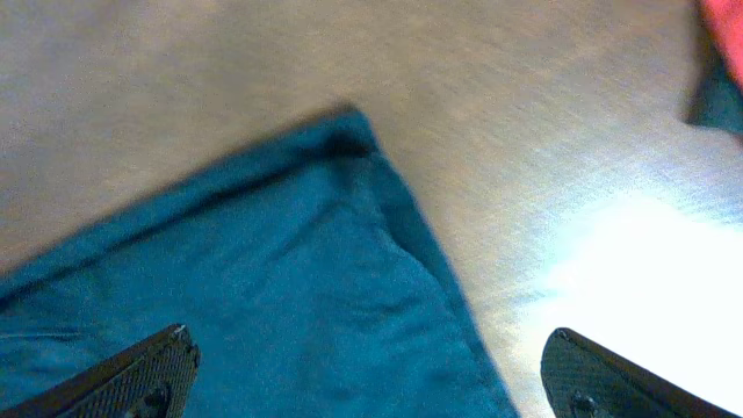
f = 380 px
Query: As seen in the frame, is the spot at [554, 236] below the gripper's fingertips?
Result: No.
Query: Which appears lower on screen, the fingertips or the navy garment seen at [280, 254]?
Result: The fingertips.
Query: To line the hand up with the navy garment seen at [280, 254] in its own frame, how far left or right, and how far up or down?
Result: Left 62 mm and down 68 mm.
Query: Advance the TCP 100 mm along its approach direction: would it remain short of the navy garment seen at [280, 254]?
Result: Yes.
